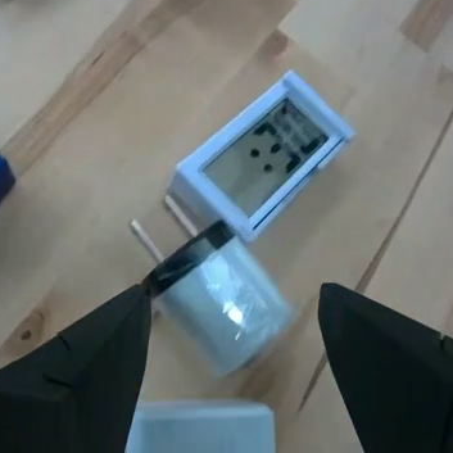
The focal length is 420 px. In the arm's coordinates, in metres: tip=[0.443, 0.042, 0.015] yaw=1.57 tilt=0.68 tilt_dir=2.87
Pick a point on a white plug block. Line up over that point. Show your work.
White plug block: pixel (222, 299)
Spot straight below the gripper: (238, 298)
Error right in the picture ≈ -0.005 m
Error up in the picture ≈ 0.000 m
Picture right, in the arm's axes = (cos(yaw), sin(yaw)) = (cos(1.57), sin(1.57)) = (0.001, 1.000)
Picture up, in the arm's axes = (-sin(yaw), cos(yaw)) = (-1.000, 0.001)
Move = error right · picture right + error up · picture up = -0.005 · (0.001, 1.000) + 0.000 · (-1.000, 0.001) = (0.000, -0.005) m
New position = tip + move = (0.443, 0.042) + (0.000, -0.005) = (0.443, 0.037) m
Length of the move = √(0.000² + (-0.005)²) = 0.005 m
Lined up to begin with (within 0.02 m)? 0.005 < 0.02, so yes
